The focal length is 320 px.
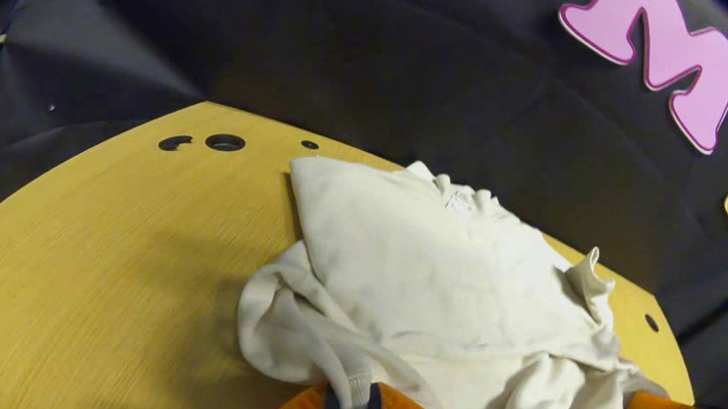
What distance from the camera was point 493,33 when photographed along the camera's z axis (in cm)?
29.5

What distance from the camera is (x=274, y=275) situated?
7.11 inches

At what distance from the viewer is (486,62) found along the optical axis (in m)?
0.33

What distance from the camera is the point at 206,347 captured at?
0.16 metres

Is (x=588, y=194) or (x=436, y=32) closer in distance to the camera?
(x=436, y=32)

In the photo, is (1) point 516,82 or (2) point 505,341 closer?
(2) point 505,341

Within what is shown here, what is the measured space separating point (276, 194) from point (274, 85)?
0.22 m

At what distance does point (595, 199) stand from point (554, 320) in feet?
0.83

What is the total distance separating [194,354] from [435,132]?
410 mm

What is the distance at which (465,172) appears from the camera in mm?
461

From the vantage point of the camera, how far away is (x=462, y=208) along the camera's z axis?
397mm

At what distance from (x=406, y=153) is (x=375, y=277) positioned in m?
0.28

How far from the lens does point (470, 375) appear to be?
0.20 metres

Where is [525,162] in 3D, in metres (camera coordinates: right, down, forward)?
(0.231, -0.076, 0.410)

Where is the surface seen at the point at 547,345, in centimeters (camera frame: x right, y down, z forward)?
(18.3, 14.9, 24.0)

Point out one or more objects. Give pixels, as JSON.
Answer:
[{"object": "wooden table", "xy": [73, 301]}, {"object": "cream garment", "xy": [437, 281]}]

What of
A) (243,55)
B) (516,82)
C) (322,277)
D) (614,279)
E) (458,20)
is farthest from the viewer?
(614,279)

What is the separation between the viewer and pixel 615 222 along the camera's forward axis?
412 millimetres
